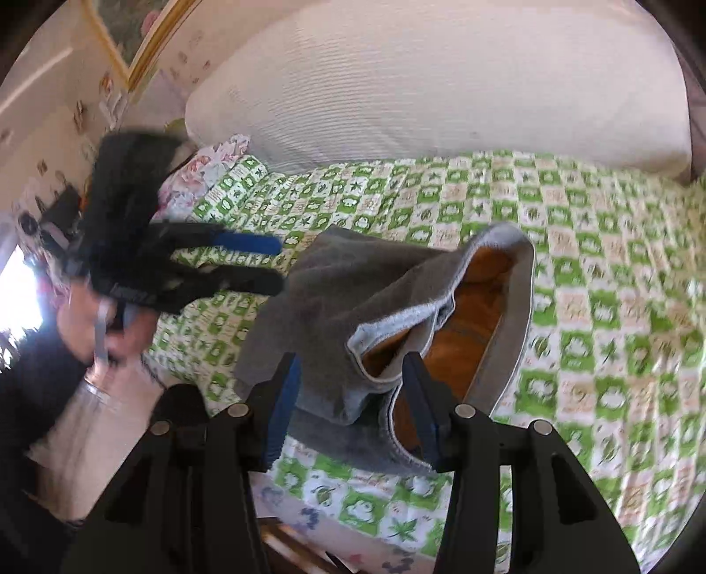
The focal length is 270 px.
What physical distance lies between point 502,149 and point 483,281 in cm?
36.0

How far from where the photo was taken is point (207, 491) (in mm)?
45

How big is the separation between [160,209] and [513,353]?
0.685 meters

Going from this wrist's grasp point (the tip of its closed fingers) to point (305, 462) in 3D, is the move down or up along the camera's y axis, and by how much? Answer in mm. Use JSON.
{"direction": "down", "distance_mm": 123}

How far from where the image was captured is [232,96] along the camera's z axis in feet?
1.838

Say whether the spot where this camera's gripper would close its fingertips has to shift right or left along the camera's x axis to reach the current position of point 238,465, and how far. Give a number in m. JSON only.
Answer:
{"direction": "left", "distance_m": 0.030}

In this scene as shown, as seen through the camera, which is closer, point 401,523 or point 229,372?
point 401,523

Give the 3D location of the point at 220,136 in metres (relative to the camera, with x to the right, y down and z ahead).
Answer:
(-0.415, -0.493, 0.692)

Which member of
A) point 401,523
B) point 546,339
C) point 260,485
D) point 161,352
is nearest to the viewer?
point 401,523

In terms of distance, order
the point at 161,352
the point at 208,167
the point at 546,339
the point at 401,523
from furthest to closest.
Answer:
the point at 208,167
the point at 161,352
the point at 546,339
the point at 401,523

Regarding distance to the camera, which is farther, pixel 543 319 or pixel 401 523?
pixel 543 319

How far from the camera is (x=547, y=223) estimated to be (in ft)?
0.887

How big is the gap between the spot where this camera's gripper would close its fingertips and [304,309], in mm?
159

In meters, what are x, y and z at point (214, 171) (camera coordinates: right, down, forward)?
(-0.335, -0.296, 0.562)

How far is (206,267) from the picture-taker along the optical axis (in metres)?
0.145

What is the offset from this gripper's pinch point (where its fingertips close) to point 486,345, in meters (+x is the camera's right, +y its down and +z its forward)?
(0.096, 0.002, 0.045)

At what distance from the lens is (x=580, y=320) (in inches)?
7.68

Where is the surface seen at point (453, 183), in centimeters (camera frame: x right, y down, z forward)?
(16.2, -16.9, 38.2)

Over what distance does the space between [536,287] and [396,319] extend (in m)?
0.190

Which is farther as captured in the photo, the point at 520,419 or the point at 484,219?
the point at 484,219

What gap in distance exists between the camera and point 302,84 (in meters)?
0.483

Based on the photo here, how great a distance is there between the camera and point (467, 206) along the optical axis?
34.3 centimetres

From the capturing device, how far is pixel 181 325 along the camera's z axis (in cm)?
46.6

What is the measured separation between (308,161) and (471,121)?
16.83 inches

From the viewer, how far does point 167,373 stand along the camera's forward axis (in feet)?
1.495

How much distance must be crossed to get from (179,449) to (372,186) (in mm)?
494

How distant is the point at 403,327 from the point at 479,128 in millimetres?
483
